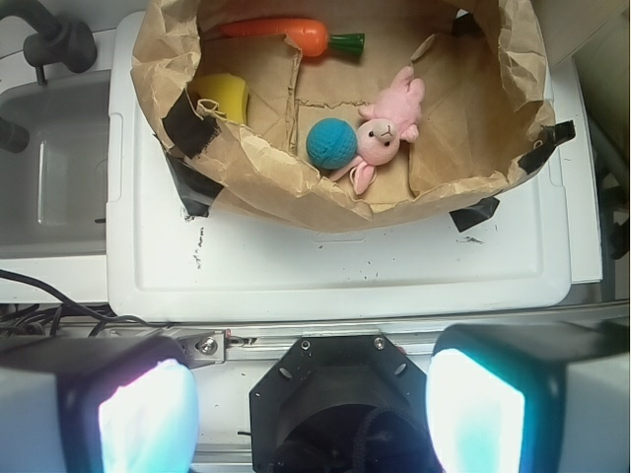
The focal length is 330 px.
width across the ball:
1.5 inches
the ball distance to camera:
9.7 inches
